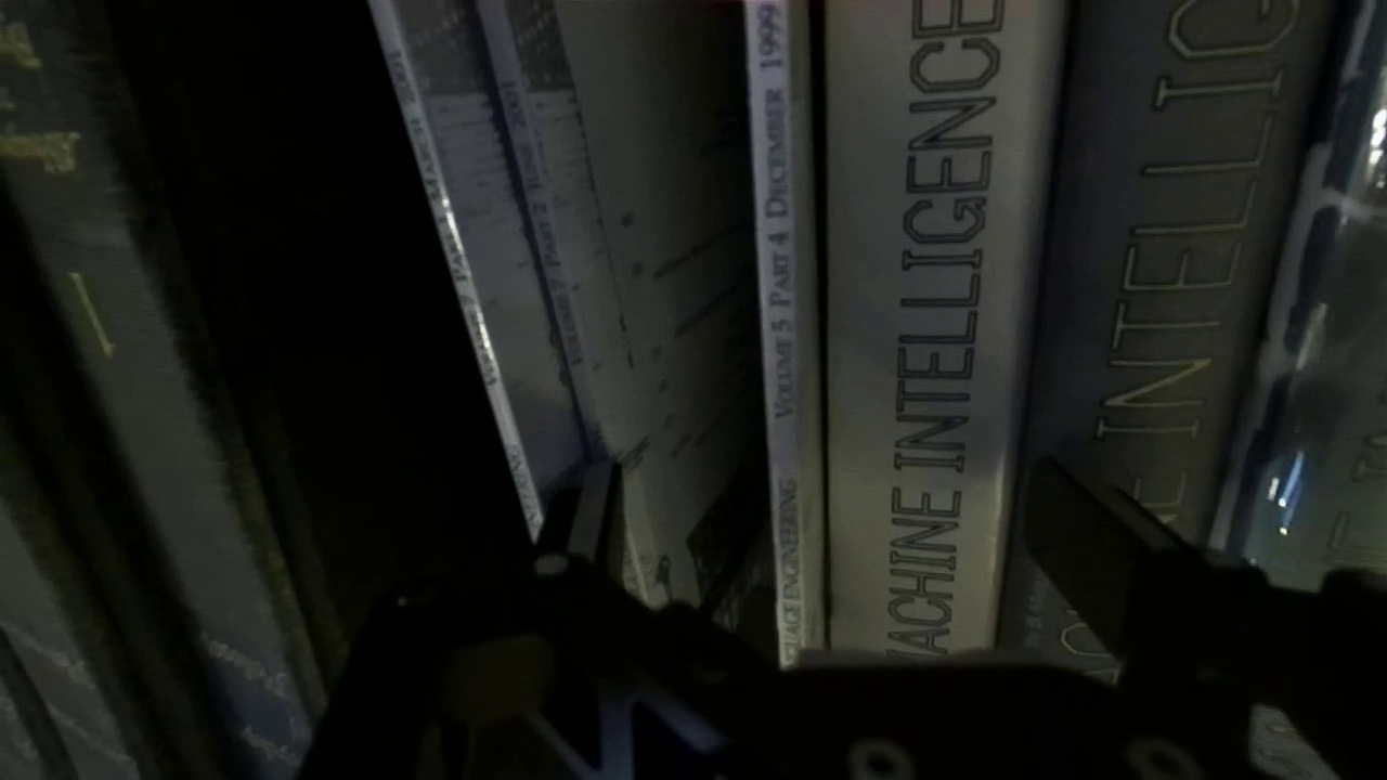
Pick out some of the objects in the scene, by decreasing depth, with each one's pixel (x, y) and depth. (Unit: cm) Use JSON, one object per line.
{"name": "dark gray book", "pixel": [94, 638], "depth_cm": 15.7}
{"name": "white book", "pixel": [941, 113], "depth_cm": 13.7}
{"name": "dark gray book", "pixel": [1183, 122], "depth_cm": 12.4}
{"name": "dark gray book", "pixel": [81, 184], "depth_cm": 11.4}

